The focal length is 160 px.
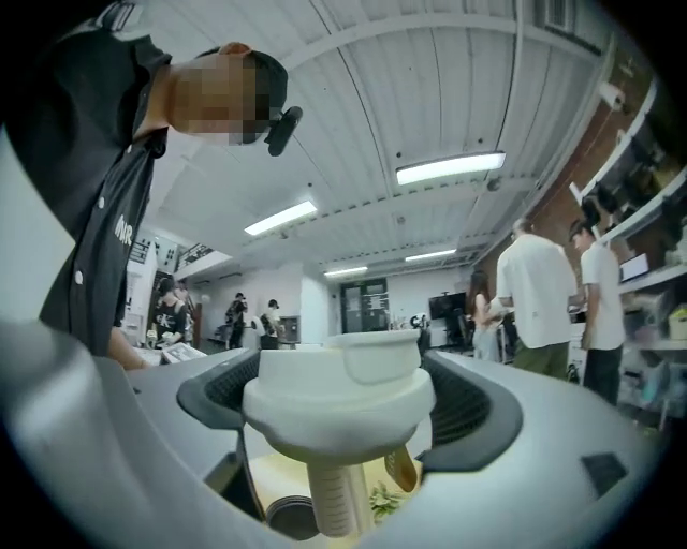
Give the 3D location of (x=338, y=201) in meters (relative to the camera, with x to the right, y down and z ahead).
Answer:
(-0.032, -1.121, 2.416)

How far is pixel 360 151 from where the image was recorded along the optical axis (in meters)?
1.601

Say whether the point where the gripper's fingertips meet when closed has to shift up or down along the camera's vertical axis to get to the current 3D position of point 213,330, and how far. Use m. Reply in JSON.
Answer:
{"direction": "down", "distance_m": 1.946}

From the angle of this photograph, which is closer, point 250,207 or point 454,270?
point 250,207

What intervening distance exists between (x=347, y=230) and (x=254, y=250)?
2115 millimetres

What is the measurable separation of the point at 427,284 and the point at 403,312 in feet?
3.905

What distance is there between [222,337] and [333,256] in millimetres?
4364

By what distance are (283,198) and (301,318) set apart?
2756 mm

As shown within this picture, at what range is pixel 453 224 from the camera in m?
3.032

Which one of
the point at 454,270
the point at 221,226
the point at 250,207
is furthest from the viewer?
the point at 454,270

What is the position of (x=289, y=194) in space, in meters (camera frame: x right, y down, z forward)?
(-0.760, -1.158, 2.215)

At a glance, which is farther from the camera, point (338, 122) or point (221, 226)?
point (221, 226)

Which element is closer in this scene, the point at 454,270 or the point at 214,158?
the point at 214,158

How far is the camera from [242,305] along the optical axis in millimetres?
3984

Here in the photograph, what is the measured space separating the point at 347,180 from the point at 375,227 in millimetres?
1336

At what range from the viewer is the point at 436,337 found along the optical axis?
175.40 inches

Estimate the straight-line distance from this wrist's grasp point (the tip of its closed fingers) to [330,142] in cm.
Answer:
200.9

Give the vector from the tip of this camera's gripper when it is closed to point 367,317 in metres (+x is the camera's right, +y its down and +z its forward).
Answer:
(0.895, 1.441, 5.108)

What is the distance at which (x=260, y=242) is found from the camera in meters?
3.345

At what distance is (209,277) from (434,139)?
6978 millimetres

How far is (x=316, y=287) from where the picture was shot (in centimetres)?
474.3

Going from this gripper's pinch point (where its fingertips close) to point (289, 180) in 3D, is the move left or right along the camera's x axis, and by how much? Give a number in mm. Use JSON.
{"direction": "left", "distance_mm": 680}

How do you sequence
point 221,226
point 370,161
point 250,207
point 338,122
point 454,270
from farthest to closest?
point 454,270 > point 221,226 > point 250,207 > point 370,161 > point 338,122

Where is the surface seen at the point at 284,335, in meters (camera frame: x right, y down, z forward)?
(-1.394, 1.565, 3.815)

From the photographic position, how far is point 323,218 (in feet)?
9.173

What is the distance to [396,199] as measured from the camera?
234.2cm

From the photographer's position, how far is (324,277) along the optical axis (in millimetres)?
5305
